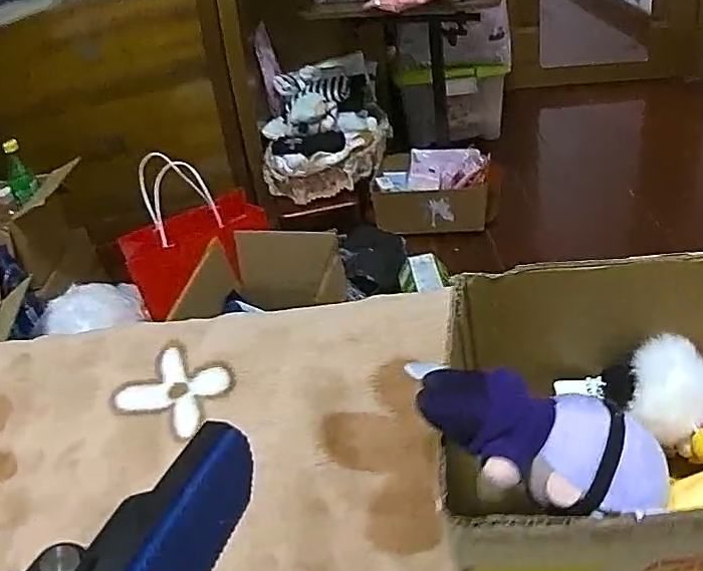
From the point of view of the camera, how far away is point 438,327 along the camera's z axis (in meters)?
0.441

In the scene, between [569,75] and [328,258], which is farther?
[569,75]

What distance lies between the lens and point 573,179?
1477 mm

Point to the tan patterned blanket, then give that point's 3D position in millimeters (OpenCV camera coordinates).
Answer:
(14,450), at (-264, 124, 412)

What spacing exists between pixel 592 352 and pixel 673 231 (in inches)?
43.51

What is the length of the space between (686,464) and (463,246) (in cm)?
104.6

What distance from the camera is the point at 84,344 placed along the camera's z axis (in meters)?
0.497

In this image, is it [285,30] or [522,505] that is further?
[285,30]

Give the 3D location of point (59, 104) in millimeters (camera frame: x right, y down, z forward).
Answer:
(-732, -411, 1347)

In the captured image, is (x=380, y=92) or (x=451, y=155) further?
(x=380, y=92)

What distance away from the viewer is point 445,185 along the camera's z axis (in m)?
1.241

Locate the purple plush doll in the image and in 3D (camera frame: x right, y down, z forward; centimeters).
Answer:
(566, 450), at (7.3, 5.9, 20.3)

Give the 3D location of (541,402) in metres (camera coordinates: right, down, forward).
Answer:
(0.069, 0.044, 0.218)

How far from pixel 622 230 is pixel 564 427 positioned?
47.63 inches

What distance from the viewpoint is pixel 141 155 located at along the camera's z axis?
1.411m

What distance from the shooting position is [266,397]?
0.415m

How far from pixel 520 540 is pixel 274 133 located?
4.013 feet

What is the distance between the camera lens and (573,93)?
6.289 ft

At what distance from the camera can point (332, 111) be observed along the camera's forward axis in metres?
1.286
